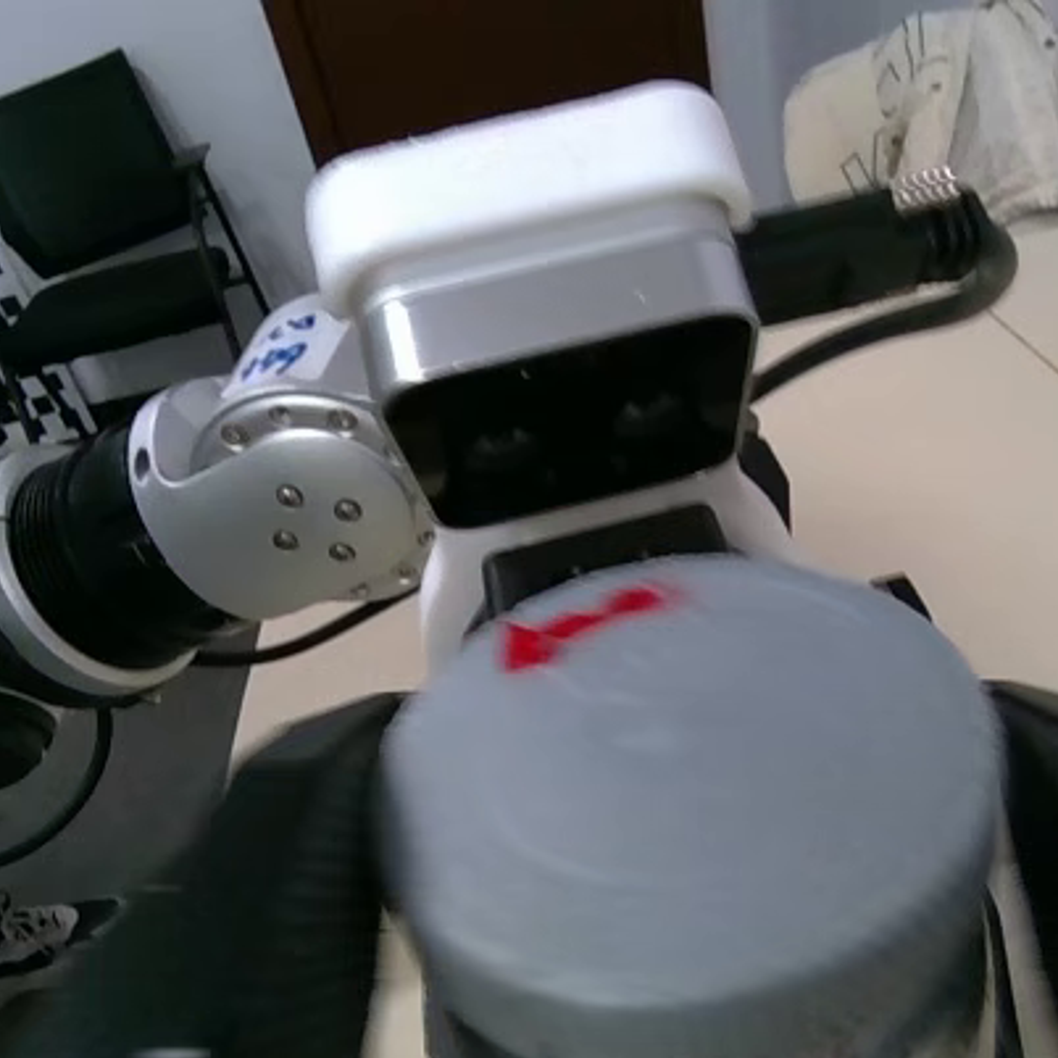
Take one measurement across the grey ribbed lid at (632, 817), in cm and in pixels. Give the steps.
Physical size ≈ 4.6 cm
Edge pixels: (387, 824), (994, 808)
Apparent size = √((994 − 387)² + (824 − 808)²) = 607 px
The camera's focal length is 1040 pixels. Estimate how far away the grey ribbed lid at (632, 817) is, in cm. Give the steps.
Distance = focal length × physical size ÷ apparent size = 1040 × 4.6 ÷ 607 = 7.9 cm
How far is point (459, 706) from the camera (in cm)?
8.8
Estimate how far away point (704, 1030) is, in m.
0.067
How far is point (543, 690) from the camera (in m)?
0.087
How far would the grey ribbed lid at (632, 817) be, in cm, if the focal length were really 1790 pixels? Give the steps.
Distance = focal length × physical size ÷ apparent size = 1790 × 4.6 ÷ 607 = 13.6 cm
